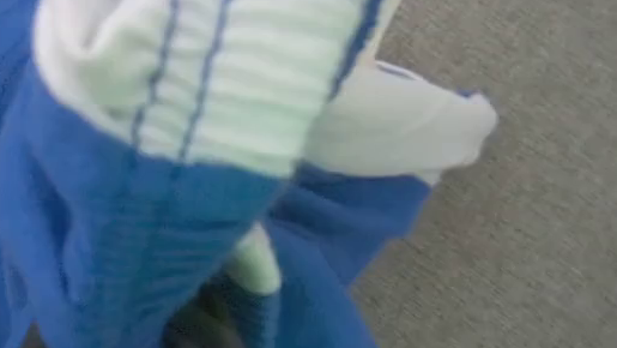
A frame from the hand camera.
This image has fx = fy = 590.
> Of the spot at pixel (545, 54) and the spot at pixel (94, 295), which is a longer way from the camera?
the spot at pixel (545, 54)
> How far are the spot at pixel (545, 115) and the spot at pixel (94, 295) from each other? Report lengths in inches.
about 7 inches
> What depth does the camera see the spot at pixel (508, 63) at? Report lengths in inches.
about 8 inches
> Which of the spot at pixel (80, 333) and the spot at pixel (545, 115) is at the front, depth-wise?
the spot at pixel (80, 333)
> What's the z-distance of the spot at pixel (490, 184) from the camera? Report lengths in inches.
about 8 inches
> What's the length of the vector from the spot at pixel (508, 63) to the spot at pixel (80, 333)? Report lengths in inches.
about 7 inches
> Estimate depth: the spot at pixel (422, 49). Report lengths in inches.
about 8 inches
